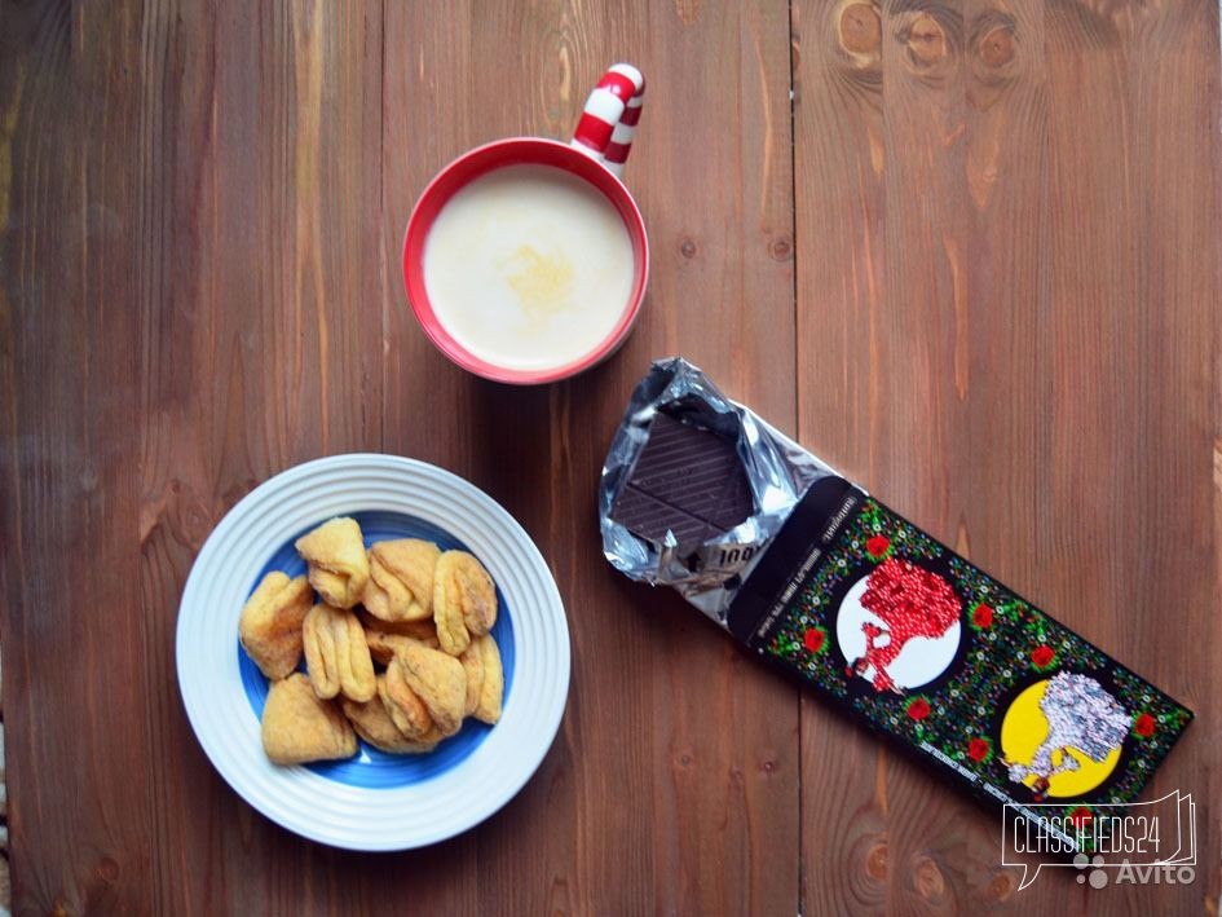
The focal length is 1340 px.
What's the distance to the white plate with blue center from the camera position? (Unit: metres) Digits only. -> 0.557
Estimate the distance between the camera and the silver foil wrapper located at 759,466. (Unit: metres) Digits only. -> 0.571
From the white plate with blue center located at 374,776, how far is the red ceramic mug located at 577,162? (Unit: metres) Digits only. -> 0.263
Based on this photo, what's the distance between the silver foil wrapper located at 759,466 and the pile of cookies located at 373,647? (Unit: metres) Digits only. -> 0.178
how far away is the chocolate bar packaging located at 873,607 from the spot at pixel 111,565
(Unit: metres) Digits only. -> 0.330
